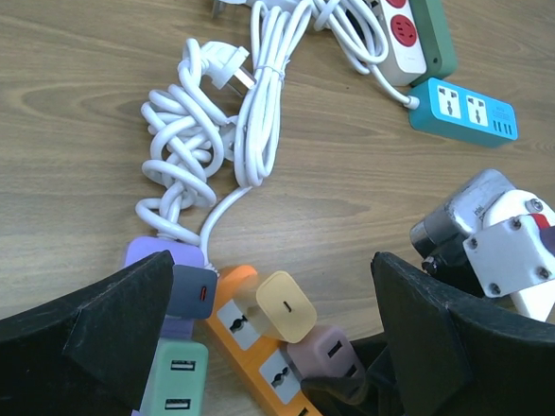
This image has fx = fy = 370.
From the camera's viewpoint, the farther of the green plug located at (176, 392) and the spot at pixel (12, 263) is the spot at pixel (12, 263).
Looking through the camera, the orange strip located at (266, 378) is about 0.246 metres away.
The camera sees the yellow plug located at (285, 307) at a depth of 0.223 metres.
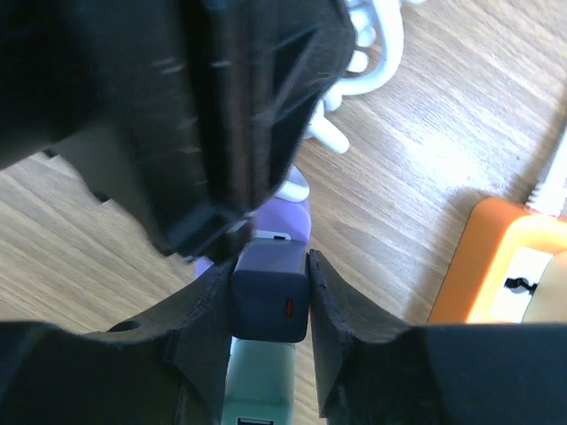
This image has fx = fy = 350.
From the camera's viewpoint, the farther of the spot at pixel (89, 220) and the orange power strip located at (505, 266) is the spot at pixel (89, 220).
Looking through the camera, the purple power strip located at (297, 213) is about 0.151 metres away.
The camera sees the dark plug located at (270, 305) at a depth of 0.123 metres.
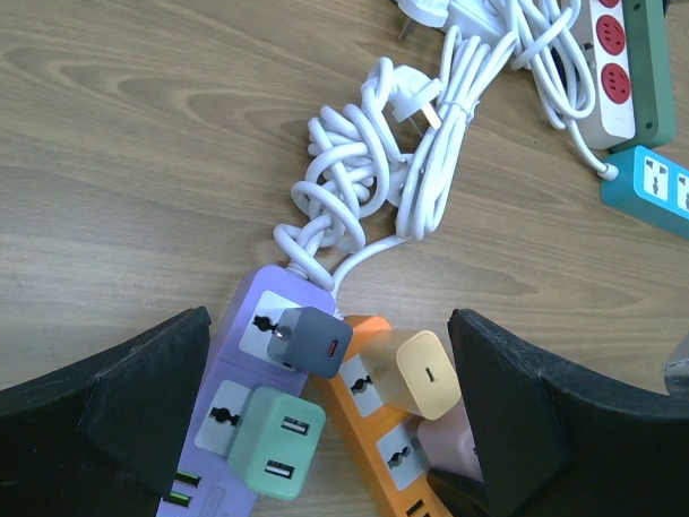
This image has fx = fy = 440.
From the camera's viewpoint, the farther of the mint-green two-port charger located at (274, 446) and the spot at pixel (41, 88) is the spot at pixel (41, 88).
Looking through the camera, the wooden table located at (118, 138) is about 0.241 metres away.
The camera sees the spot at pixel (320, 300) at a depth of 0.232 metres.
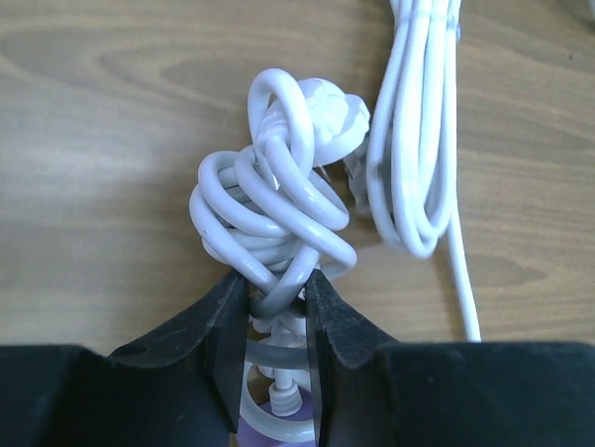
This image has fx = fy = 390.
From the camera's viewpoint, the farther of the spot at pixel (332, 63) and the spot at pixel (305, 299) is the spot at pixel (332, 63).
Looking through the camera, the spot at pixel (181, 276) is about 0.167 metres away.
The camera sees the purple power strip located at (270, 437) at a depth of 0.156 metres.
